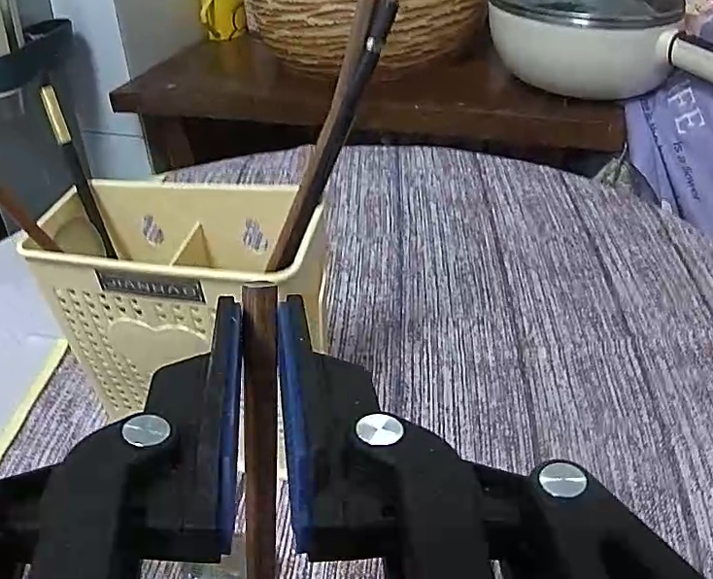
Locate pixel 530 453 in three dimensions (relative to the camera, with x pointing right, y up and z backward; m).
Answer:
(0.104, -0.099, -0.335)

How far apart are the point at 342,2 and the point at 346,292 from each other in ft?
1.467

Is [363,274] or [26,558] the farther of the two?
[363,274]

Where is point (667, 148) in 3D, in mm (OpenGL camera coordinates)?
(387, 149, -649)

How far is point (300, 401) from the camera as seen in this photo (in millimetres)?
92

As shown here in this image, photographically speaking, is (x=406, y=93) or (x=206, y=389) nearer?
(x=206, y=389)

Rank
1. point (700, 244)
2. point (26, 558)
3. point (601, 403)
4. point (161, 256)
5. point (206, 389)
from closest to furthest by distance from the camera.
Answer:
point (26, 558) → point (206, 389) → point (161, 256) → point (601, 403) → point (700, 244)

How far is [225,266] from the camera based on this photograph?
0.318 m

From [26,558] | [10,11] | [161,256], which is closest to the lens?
[26,558]

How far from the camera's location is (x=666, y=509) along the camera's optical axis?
289mm

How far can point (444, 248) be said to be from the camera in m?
0.499

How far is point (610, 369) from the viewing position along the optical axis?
376 mm

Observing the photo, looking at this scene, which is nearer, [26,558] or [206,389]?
[26,558]

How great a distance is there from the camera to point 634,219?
50.2cm

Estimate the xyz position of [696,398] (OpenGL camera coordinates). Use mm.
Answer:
(223, -82, -343)

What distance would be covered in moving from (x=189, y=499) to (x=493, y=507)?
4.1cm

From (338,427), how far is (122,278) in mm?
190

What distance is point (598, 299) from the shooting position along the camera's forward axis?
43.0 centimetres

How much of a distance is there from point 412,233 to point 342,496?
17.64 inches

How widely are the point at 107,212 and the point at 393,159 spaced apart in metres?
0.368

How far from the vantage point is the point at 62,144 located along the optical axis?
0.290m

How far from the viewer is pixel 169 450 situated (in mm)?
79

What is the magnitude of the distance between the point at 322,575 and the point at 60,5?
101.8 centimetres
